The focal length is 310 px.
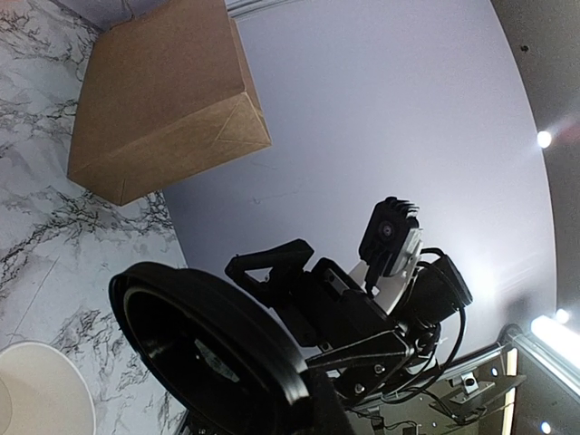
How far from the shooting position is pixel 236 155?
1.334 ft

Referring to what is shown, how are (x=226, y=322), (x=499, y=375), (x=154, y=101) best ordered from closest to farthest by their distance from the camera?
(x=226, y=322)
(x=154, y=101)
(x=499, y=375)

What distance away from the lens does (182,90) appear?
1.037ft

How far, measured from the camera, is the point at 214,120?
0.32 m

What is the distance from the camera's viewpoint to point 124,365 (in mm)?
326

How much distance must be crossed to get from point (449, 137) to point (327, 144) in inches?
11.44

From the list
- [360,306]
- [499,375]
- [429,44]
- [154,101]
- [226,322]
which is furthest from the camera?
[499,375]

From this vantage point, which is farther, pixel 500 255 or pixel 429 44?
pixel 500 255

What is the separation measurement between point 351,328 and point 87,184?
373mm

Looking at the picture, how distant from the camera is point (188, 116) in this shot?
0.30 metres

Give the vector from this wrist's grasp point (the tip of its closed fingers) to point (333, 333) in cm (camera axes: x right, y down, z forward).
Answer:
(3.0, 3.7, 14.5)

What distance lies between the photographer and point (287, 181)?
660 millimetres

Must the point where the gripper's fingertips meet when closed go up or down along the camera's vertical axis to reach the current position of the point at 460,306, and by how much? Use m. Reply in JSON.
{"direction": "down", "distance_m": 0.025}

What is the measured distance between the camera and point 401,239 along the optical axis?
0.672 feet

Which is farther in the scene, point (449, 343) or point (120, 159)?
point (449, 343)

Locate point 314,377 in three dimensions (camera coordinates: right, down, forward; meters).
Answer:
(0.006, 0.047, 0.085)

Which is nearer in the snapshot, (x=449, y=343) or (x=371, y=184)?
(x=371, y=184)

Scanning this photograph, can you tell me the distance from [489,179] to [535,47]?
1.50m

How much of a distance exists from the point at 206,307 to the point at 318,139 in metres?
0.62

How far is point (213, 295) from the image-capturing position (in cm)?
7.1

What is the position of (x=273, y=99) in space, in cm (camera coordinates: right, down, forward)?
(-4.9, -27.4, 63.7)

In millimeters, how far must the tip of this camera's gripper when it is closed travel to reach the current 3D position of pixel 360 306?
137

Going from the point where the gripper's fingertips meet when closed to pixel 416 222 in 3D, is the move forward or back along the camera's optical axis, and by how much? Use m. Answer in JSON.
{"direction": "forward", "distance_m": 0.108}

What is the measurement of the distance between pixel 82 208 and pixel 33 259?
0.12 metres

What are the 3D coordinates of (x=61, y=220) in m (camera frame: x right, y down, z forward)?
(-0.282, -0.004, 0.295)

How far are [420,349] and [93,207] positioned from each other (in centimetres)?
46.3

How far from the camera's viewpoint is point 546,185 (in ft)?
2.07
